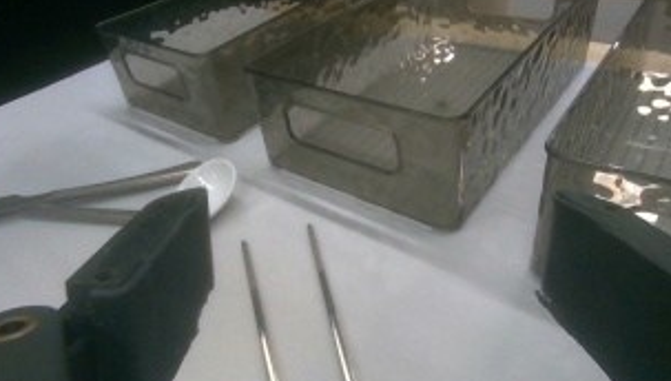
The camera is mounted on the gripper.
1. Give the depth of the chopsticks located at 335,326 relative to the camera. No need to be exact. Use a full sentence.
The image puts the chopsticks located at 335,326 at a depth of 9 inches.
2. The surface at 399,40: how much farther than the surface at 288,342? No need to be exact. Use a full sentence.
Seen from the camera, the surface at 399,40 lies further off than the surface at 288,342 by about 8 inches.
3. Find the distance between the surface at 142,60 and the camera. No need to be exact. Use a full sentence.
The estimated depth of the surface at 142,60 from the camera is 15 inches.
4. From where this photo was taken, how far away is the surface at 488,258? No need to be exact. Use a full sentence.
The surface at 488,258 is at a depth of 10 inches.
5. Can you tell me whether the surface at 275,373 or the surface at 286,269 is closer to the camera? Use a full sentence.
Depth-wise, of the surface at 275,373 and the surface at 286,269, the nearer is the surface at 275,373.
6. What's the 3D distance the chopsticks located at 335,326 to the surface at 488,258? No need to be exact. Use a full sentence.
The chopsticks located at 335,326 and the surface at 488,258 sit about 4 inches from each other.
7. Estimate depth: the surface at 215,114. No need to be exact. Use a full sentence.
The depth of the surface at 215,114 is 14 inches.
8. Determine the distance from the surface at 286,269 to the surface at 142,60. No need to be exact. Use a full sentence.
A string stretched from the surface at 286,269 to the surface at 142,60 would measure 9 inches.
